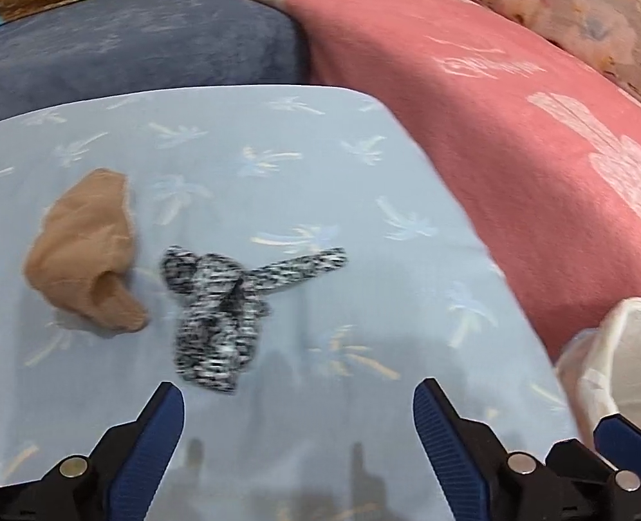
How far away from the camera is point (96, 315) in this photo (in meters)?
0.174

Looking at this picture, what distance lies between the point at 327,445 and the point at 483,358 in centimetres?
11.5

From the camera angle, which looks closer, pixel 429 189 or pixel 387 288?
pixel 387 288

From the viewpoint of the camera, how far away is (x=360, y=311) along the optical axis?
23.6cm

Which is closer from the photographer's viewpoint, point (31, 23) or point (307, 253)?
point (307, 253)

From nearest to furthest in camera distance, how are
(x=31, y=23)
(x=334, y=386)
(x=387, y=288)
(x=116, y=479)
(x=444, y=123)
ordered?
(x=116, y=479) → (x=334, y=386) → (x=387, y=288) → (x=444, y=123) → (x=31, y=23)

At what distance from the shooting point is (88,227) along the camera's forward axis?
19.2 cm

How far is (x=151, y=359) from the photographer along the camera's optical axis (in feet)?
0.629

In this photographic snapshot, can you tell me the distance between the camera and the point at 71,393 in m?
0.169

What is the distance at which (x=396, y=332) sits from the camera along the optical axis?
23.1 centimetres

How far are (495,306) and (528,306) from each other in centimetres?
20.5

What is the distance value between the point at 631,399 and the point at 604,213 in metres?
0.218

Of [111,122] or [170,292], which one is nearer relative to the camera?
[170,292]

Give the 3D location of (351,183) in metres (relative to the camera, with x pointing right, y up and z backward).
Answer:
(0.025, 0.061, -0.311)

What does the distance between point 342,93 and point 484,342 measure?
0.306 m

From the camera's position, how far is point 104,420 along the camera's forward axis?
165mm

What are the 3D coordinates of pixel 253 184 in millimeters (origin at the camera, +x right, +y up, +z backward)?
(-50, 57, -289)

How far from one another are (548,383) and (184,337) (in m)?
0.230

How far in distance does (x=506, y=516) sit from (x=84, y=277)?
18.6 cm

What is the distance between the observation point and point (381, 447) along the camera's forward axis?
18.5cm

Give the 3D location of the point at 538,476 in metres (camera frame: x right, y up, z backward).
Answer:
(0.048, -0.046, -0.067)

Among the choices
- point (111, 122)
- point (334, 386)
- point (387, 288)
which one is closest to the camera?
point (334, 386)

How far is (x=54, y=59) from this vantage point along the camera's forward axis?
0.414 meters
